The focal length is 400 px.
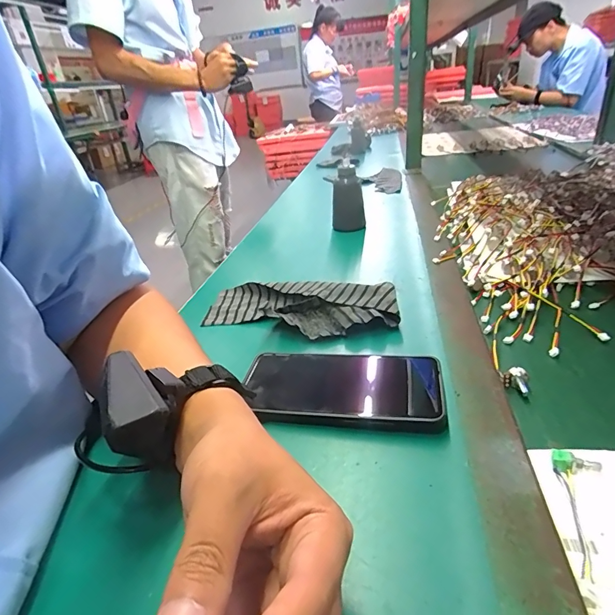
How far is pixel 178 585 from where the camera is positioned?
0.138 m

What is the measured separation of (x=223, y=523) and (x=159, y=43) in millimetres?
1407

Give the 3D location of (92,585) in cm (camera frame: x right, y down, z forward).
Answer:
(-12.1, 15.6, 22.8)

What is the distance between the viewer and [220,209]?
1392 mm

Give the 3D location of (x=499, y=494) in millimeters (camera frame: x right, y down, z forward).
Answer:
(117, 114, 248)

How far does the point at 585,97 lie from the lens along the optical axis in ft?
6.664

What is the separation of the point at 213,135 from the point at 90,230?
120.6 cm

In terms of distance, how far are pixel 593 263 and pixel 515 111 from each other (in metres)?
2.006

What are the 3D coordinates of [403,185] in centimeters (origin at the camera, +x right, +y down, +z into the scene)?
(22.4, -28.7, 94.9)

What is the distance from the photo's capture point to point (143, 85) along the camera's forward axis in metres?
1.190

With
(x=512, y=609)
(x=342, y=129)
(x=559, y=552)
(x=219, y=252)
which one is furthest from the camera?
(x=342, y=129)

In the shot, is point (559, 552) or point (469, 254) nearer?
point (559, 552)

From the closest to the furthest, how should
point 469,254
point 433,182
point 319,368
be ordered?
point 319,368, point 469,254, point 433,182

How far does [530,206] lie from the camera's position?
2.003ft

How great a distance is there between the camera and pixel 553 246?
0.516 m

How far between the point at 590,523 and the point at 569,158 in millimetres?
1288

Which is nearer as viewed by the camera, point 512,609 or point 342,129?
point 512,609

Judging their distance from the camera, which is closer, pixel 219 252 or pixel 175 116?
pixel 175 116

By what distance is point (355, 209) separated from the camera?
694 millimetres

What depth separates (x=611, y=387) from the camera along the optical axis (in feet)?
1.111

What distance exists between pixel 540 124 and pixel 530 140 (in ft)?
0.661

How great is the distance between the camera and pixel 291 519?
0.584 ft

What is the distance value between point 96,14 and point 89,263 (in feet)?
3.690
